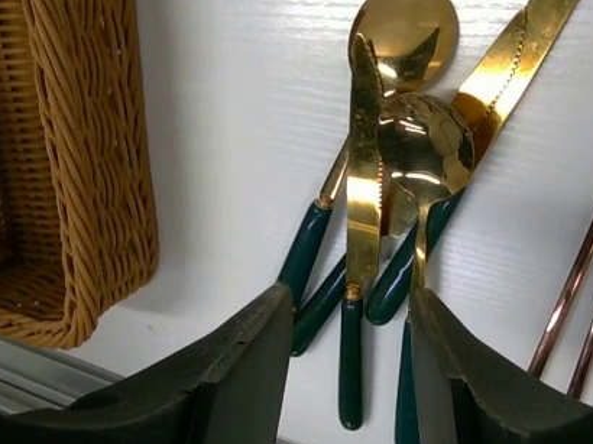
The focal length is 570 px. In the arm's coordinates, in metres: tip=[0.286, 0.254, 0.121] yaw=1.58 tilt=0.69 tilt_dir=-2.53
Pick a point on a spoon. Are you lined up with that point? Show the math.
Spoon: pixel (424, 136)
Spot straight below the gripper: (461, 203)
Error right in the picture ≈ -0.007 m
Error up in the picture ≈ 0.031 m
Picture right, in the arm's axes = (cos(yaw), sin(yaw)) = (cos(1.58), sin(1.58)) = (-0.009, 1.000)
Picture up, in the arm's axes = (-sin(yaw), cos(yaw)) = (-1.000, -0.009)
Move = error right · picture right + error up · picture up = -0.007 · (-0.009, 1.000) + 0.031 · (-1.000, -0.009) = (-0.031, -0.007) m
Target = tip + move = (0.286, 0.254) + (-0.031, -0.007) = (0.255, 0.247) m
Length of the move = √((-0.031)² + (-0.007)²) = 0.032 m
Lined up (within 0.02 m)? 0.032 ≥ 0.02, so no
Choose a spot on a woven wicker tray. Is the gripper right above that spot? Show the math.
Woven wicker tray: pixel (26, 216)
Spot straight below the gripper: (461, 203)
Error right in the picture ≈ -0.271 m
Error up in the picture ≈ -0.039 m
Picture right, in the arm's axes = (cos(yaw), sin(yaw)) = (cos(1.58), sin(1.58)) = (-0.009, 1.000)
Picture up, in the arm's axes = (-sin(yaw), cos(yaw)) = (-1.000, -0.009)
Move = error right · picture right + error up · picture up = -0.271 · (-0.009, 1.000) + (-0.039) · (-1.000, -0.009) = (0.041, -0.271) m
Target = tip + move = (0.286, 0.254) + (0.041, -0.271) = (0.327, -0.017) m
Length of the move = √(0.041² + (-0.271)²) = 0.274 m
Lined up (within 0.02 m)? 0.274 ≥ 0.02, so no
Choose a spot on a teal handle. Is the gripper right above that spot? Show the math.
Teal handle: pixel (305, 248)
Spot straight below the gripper: (461, 203)
Error right in the picture ≈ -0.070 m
Error up in the picture ≈ -0.028 m
Picture right, in the arm's axes = (cos(yaw), sin(yaw)) = (cos(1.58), sin(1.58)) = (-0.009, 1.000)
Picture up, in the arm's axes = (-sin(yaw), cos(yaw)) = (-1.000, -0.009)
Move = error right · picture right + error up · picture up = -0.070 · (-0.009, 1.000) + (-0.028) · (-1.000, -0.009) = (0.029, -0.070) m
Target = tip + move = (0.286, 0.254) + (0.029, -0.070) = (0.315, 0.184) m
Length of the move = √(0.029² + (-0.070)²) = 0.076 m
Lined up (within 0.02 m)? 0.076 ≥ 0.02, so no
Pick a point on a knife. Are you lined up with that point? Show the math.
Knife: pixel (366, 99)
Spot straight below the gripper: (461, 203)
Error right in the picture ≈ -0.039 m
Error up in the picture ≈ 0.041 m
Picture right, in the arm's axes = (cos(yaw), sin(yaw)) = (cos(1.58), sin(1.58)) = (-0.009, 1.000)
Picture up, in the arm's axes = (-sin(yaw), cos(yaw)) = (-1.000, -0.009)
Move = error right · picture right + error up · picture up = -0.039 · (-0.009, 1.000) + 0.041 · (-1.000, -0.009) = (-0.041, -0.039) m
Target = tip + move = (0.286, 0.254) + (-0.041, -0.039) = (0.245, 0.215) m
Length of the move = √((-0.041)² + (-0.039)²) = 0.057 m
Lined up (within 0.02 m)? 0.057 ≥ 0.02, so no
